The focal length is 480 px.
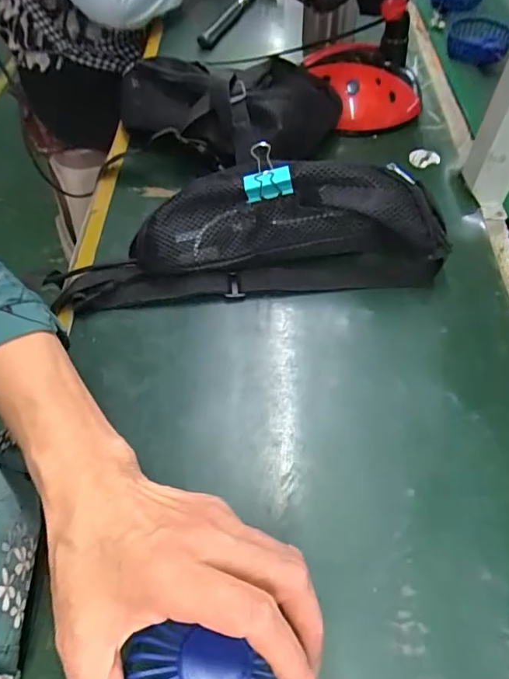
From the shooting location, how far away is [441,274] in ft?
1.457

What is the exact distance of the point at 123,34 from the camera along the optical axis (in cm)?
78.2

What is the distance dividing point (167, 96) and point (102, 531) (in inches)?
19.56

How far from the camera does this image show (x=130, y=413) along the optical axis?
0.384m

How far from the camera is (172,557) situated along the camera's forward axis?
8.61 inches

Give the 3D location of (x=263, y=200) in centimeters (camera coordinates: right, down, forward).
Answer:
(0.8, -12.4, 42.9)

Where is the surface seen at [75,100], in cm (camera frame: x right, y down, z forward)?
(-33.0, -44.1, 87.7)

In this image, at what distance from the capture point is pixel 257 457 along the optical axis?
1.194ft

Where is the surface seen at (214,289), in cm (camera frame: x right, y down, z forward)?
(-3.7, -4.6, 44.5)

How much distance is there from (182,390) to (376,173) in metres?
0.241

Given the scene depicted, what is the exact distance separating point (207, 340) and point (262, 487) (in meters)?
0.135

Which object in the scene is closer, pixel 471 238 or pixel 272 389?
pixel 272 389

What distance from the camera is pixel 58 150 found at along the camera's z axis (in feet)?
3.234

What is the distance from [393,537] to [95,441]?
0.202 metres

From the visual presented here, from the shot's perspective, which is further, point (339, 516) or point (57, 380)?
point (339, 516)

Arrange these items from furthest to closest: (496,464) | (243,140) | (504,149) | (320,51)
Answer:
(320,51)
(243,140)
(504,149)
(496,464)

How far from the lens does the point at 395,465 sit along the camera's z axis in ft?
1.150

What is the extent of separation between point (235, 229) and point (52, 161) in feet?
2.589

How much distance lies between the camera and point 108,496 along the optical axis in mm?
254

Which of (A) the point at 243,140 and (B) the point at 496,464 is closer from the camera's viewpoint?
(B) the point at 496,464

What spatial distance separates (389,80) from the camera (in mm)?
551

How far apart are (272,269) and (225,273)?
44 millimetres

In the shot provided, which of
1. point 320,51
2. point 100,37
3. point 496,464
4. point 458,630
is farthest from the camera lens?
point 100,37
